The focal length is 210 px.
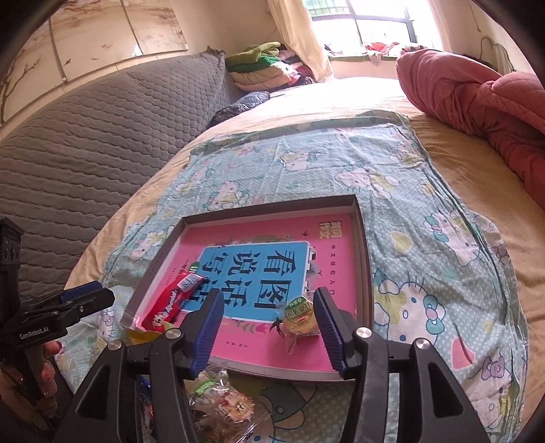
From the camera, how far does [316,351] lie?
0.17 metres

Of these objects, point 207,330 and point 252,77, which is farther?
point 252,77

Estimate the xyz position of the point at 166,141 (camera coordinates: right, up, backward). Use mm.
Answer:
(-486, 458, -824)

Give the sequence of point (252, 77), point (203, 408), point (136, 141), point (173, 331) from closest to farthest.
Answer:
point (173, 331) → point (203, 408) → point (136, 141) → point (252, 77)

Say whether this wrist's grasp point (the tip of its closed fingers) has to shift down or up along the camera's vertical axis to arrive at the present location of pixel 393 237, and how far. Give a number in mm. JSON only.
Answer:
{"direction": "up", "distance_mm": 39}

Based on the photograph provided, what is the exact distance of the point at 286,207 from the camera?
302 mm

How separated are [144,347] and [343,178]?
0.37m

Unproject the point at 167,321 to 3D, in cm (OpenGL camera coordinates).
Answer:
(-12.6, -10.1, -22.2)

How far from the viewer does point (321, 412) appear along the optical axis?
0.415ft

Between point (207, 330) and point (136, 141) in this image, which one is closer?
point (207, 330)

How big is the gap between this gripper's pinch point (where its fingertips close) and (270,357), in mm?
89

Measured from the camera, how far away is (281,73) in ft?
4.32

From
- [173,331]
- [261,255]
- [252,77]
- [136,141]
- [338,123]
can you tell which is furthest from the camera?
[252,77]

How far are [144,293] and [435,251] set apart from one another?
1.328 ft

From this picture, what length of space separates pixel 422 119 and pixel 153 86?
1167 millimetres

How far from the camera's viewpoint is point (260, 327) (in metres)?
0.20

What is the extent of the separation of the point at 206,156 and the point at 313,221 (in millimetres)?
516

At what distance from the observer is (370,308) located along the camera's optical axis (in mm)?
156

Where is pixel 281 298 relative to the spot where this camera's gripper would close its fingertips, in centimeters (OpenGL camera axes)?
(1.2, -2.8, -9.2)

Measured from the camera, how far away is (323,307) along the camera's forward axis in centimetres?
9.9

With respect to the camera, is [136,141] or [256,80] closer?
[136,141]

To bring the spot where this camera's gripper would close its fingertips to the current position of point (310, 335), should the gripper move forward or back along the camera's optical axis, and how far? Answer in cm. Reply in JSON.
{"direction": "forward", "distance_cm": 5.0}

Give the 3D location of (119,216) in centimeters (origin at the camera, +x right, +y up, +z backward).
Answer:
(-47.3, 7.1, -53.2)

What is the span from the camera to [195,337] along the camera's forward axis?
7.5 centimetres

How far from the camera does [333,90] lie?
925 millimetres

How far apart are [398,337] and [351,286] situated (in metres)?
0.07

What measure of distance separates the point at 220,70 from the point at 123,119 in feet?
3.40
